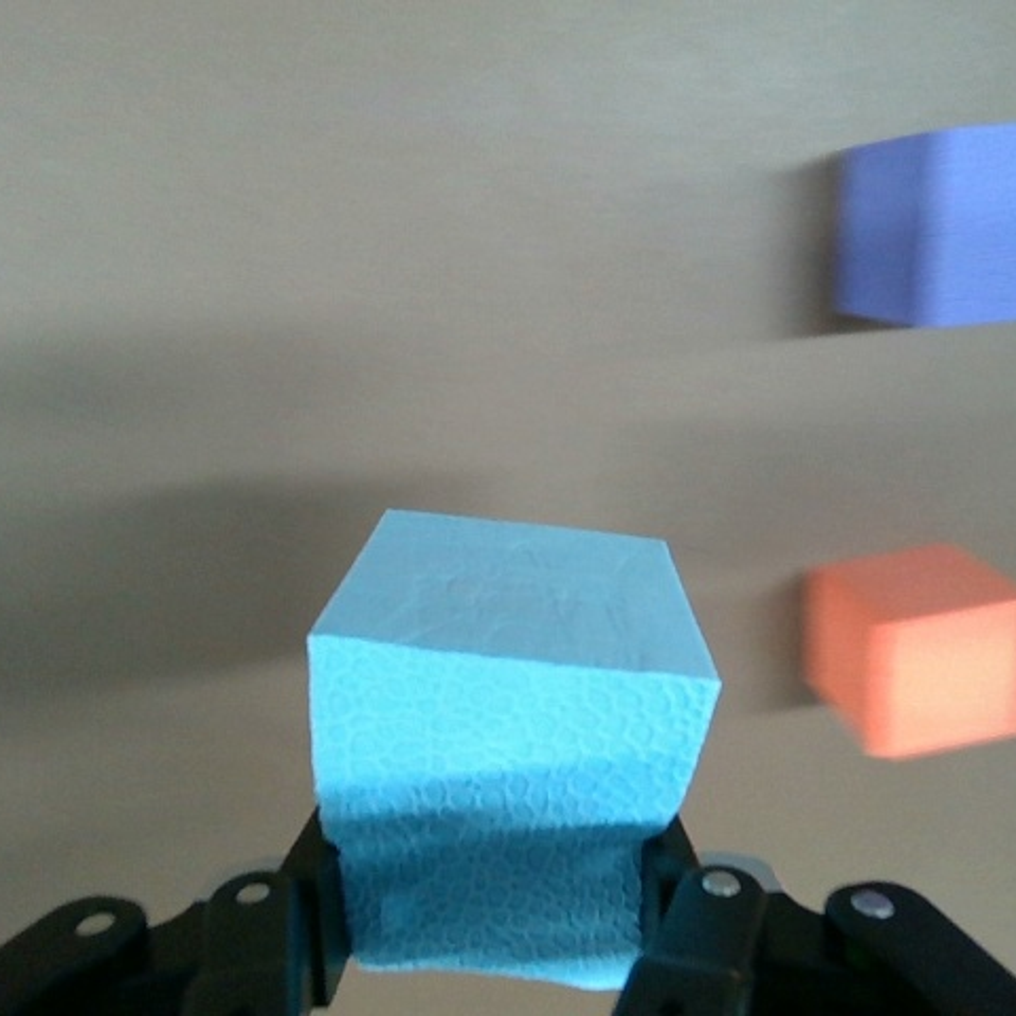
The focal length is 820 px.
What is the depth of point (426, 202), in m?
0.285
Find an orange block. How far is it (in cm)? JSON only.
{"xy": [921, 644], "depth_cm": 30.6}
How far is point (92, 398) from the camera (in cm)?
29.1
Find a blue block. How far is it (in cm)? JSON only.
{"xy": [968, 223], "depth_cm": 25.1}
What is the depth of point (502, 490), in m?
0.325
